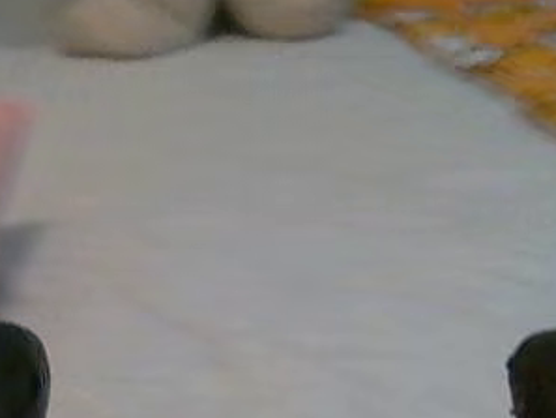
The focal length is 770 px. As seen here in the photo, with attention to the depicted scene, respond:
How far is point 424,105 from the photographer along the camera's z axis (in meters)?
0.95

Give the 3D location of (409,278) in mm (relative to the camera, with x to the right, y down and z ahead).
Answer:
(97, 53, 581)

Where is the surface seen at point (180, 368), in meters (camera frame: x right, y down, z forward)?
(-0.062, 0.101, 0.476)

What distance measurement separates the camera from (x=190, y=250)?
2.050ft

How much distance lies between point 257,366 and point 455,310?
152mm

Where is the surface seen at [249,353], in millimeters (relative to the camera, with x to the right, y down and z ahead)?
(-19, 93, 490)

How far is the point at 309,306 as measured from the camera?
545mm

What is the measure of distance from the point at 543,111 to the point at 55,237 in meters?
0.56

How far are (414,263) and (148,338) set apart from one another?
0.712 feet

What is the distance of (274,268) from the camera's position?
23.47 inches

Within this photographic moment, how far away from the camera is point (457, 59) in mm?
1112

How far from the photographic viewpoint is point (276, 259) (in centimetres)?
61.0

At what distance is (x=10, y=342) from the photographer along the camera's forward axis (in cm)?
9.1

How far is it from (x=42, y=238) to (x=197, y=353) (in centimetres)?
22.6

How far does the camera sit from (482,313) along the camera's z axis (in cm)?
53.4

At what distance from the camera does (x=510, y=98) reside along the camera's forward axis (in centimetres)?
95.2
